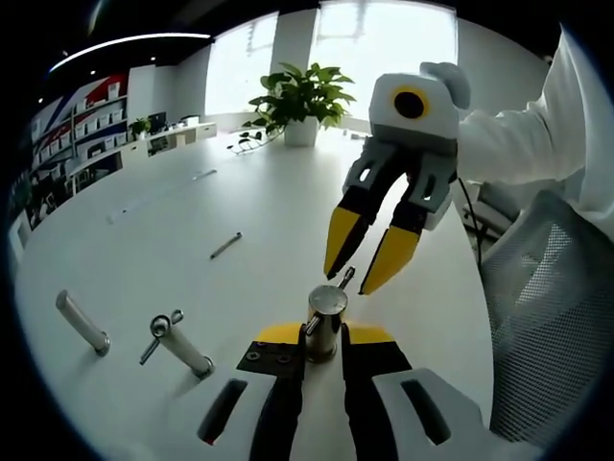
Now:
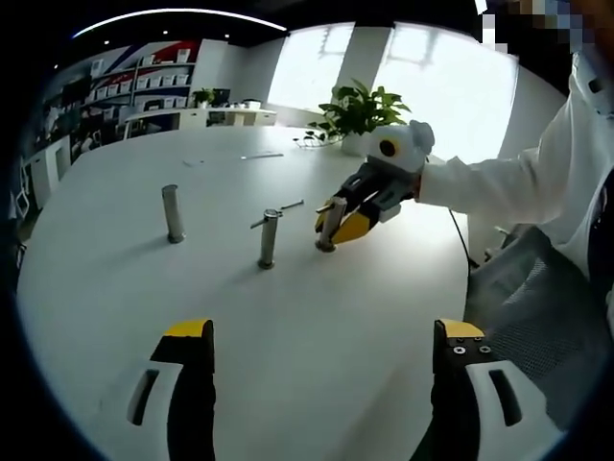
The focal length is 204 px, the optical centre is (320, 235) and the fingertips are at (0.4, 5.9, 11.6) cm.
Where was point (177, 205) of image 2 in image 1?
[79, 314]
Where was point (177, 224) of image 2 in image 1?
[92, 334]
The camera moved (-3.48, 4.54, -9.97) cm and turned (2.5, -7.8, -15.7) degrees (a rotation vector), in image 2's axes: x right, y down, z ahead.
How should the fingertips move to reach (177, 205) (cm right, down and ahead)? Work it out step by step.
Match in image 1: (79, 314)
Lens distortion: too large to triangulate
Depth by eye ≈ 18.1 cm
Right of the camera ≈ -15.6 cm
Down from the camera ≈ -3.3 cm
From the fingertips = (right, down, depth) - fingertips = (-15.6, -3.3, 18.1) - (0.4, 5.9, 11.6) = (-16.0, -9.2, 6.5) cm
Would the fingertips close on that exact spot? no
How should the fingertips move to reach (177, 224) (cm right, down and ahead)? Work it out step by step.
Match in image 1: (92, 334)
Lens distortion: too large to triangulate
Depth by eye ≈ 19.0 cm
Right of the camera ≈ -16.1 cm
Down from the camera ≈ -1.2 cm
From the fingertips = (right, down, depth) - fingertips = (-16.1, -1.2, 19.0) - (0.4, 5.9, 11.6) = (-16.5, -7.1, 7.4) cm
Would the fingertips close on that exact spot? no
